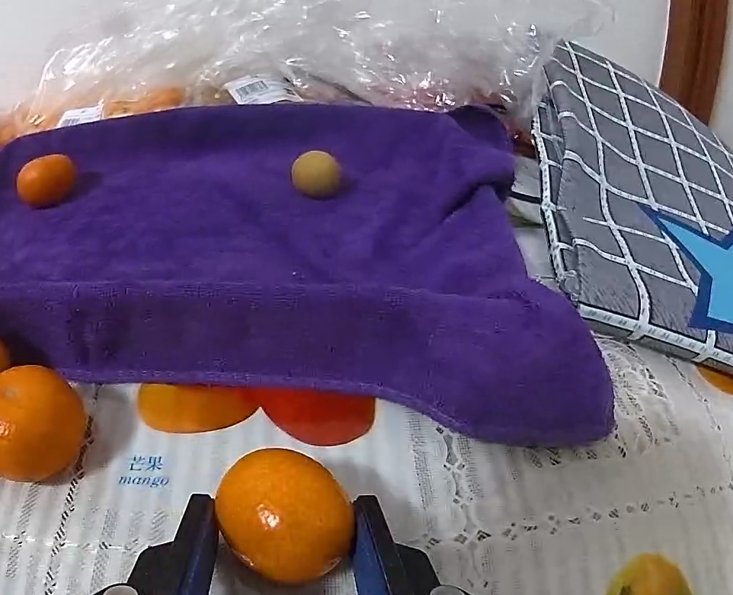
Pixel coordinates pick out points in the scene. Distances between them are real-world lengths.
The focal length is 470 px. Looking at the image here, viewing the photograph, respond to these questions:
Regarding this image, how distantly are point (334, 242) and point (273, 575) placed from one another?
0.501 ft

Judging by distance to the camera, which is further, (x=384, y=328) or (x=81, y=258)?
(x=81, y=258)

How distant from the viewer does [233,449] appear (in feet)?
0.45

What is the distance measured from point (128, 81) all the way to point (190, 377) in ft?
1.10

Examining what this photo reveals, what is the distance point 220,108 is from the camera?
0.964ft

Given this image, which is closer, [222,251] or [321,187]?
[222,251]

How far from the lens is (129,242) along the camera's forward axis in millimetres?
214

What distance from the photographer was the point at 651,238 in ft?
0.76

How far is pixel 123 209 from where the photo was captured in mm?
242

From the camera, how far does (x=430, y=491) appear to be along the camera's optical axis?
0.427 feet

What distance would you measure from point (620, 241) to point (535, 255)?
49mm

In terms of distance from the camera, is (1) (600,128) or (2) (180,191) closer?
(2) (180,191)

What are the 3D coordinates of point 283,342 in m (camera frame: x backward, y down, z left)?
(-0.145, 0.014, 0.026)

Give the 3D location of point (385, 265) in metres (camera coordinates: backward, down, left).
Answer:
(-0.202, -0.014, -0.008)

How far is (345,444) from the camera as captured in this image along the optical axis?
14.1 cm

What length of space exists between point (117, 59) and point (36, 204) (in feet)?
0.64

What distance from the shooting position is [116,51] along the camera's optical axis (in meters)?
0.35

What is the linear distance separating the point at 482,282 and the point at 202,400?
0.347ft

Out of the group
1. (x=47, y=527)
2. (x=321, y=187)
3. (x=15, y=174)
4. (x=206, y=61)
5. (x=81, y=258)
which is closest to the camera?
(x=47, y=527)

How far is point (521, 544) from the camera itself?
11.7cm

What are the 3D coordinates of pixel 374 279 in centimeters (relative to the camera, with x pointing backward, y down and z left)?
(-19.2, -0.7, -0.3)

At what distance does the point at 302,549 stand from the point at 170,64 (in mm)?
410

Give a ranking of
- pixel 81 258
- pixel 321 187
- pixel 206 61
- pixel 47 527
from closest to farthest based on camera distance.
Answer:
pixel 47 527 → pixel 81 258 → pixel 321 187 → pixel 206 61
